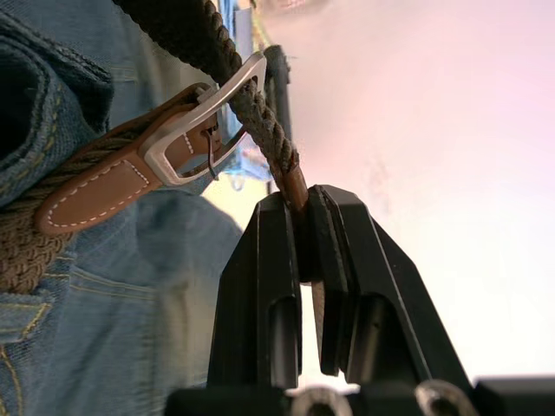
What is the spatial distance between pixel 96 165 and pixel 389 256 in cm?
9.3

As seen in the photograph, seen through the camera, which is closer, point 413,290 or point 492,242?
point 413,290

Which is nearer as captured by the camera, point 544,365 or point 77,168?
point 77,168

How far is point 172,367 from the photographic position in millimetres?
299

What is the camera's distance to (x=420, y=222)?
60.5 cm

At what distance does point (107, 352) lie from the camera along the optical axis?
23.1 centimetres

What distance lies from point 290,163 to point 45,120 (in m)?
0.083

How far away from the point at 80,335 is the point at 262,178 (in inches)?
17.59

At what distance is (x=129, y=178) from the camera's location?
11.2 cm

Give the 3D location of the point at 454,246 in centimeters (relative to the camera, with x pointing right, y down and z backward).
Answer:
(31.1, 7.1, -58.7)

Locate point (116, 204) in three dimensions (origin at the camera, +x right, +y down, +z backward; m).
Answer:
(-0.056, -0.001, -0.118)

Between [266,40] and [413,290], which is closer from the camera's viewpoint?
[413,290]

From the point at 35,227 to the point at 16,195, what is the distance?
0.039 feet

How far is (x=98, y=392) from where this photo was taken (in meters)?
0.221

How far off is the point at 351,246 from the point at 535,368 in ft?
2.177

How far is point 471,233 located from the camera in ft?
1.905

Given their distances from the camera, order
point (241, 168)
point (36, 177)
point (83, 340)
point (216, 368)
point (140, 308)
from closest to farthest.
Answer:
point (216, 368) → point (36, 177) → point (83, 340) → point (140, 308) → point (241, 168)

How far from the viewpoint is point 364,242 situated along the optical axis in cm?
6.8

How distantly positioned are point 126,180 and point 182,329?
0.246 m

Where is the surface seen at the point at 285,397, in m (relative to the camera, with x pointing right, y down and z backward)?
(0.001, 0.030, -0.053)

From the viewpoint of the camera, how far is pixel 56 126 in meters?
0.110

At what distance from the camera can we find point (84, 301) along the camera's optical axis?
0.708 ft

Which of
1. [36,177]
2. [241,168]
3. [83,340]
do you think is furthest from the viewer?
[241,168]
